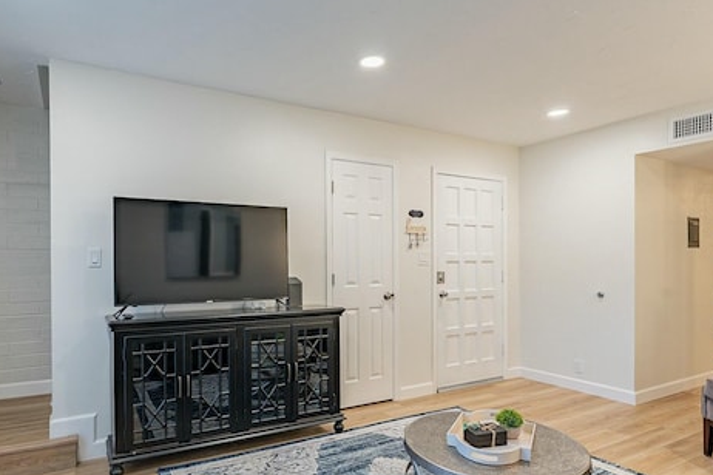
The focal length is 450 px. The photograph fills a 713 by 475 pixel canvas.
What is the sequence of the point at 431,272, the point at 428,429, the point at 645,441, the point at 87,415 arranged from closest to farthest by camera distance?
the point at 428,429 < the point at 87,415 < the point at 645,441 < the point at 431,272

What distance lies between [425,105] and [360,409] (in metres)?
2.60

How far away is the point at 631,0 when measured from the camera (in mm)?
2418

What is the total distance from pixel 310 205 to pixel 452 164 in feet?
5.61

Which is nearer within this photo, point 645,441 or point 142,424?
point 142,424

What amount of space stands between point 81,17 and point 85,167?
908mm

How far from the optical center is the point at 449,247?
4637 millimetres

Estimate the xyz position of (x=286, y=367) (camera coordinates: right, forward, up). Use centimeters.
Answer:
(-50, 310, -92)

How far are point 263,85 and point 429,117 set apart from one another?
157 cm

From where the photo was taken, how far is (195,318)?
8.92 ft

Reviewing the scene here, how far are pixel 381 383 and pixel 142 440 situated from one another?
2.13 metres

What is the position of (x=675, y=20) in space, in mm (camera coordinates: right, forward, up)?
(1653, 2634, 1124)

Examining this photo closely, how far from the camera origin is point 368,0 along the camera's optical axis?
7.61ft

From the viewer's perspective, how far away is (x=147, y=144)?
3.06 meters

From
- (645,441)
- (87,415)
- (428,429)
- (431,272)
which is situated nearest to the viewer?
(428,429)

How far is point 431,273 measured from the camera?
4.47 metres

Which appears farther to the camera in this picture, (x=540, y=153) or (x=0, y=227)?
(x=540, y=153)

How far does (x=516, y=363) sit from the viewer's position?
5087 mm

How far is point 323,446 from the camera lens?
300 cm

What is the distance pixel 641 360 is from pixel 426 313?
1.93 meters

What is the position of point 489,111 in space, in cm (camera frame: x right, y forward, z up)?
(111, 404, 105)

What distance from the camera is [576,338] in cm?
465
